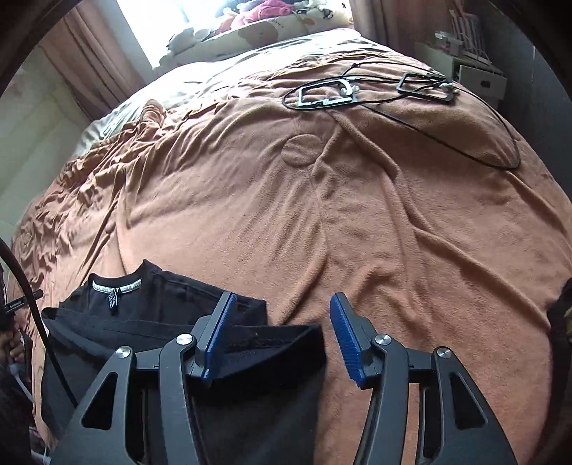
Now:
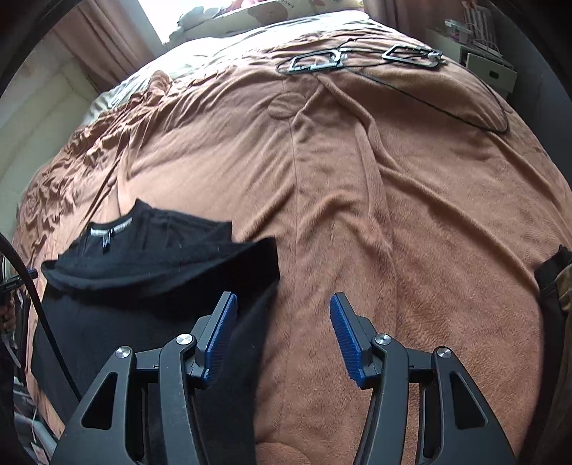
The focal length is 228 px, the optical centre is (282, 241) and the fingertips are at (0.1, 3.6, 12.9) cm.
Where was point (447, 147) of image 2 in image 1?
[470, 194]
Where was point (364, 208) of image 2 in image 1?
[403, 279]
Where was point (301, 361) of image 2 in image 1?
[353, 432]
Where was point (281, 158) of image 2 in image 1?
[307, 219]
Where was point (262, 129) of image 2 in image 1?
[279, 179]
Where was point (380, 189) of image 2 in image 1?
[417, 256]
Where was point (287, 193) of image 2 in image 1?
[321, 264]
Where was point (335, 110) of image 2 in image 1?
[356, 157]
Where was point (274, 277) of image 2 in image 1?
[322, 363]
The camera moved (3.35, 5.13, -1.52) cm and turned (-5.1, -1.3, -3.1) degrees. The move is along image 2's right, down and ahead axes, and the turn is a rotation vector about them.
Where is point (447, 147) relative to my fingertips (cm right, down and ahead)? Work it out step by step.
Same point in image 1: (470, 194)
Lens distortion: too large to triangulate
Depth ~ 19.3 cm
Right of the camera ~ 19.1 cm
Down from the camera ~ -10.9 cm
Offset = (right, down, depth) - fingertips = (19.1, -10.9, 19.3) - (0.1, 3.6, 12.9) = (19.0, -14.5, 6.4) cm
Would the fingertips close on that exact spot? no
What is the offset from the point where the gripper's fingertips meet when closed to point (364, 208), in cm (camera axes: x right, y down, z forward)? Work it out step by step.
Same point in image 1: (403, 279)
Lens distortion: too large to triangulate
Depth ~ 18.9 cm
Right of the camera ~ 7.2 cm
Down from the camera ~ -2.9 cm
Offset = (right, down, depth) - fingertips = (7.2, -2.9, 18.9) - (0.1, 3.6, 12.9) = (7.1, -6.5, 6.0) cm
Would the fingertips close on that exact spot? no
